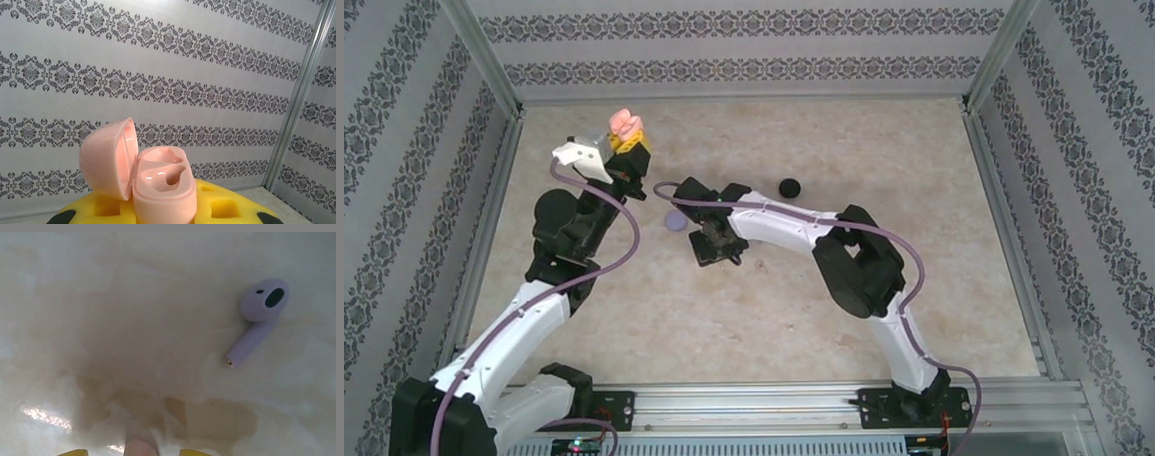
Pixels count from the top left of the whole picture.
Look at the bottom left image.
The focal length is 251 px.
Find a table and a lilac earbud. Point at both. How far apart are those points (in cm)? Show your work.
Table: at (24, 307), depth ≈ 9.7 cm
Lilac earbud: at (256, 317), depth ≈ 8.4 cm
Offset in the image plane ≈ 8.4 cm
Depth offset = 9.7 - 8.4 = 1.3 cm
Distance = sqrt(offset in the image plane^2 + depth offset^2) = sqrt(8.4^2 + 1.3^2) = 8.5 cm
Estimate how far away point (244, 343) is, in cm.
9.1
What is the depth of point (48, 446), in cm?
11.0
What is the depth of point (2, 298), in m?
0.10
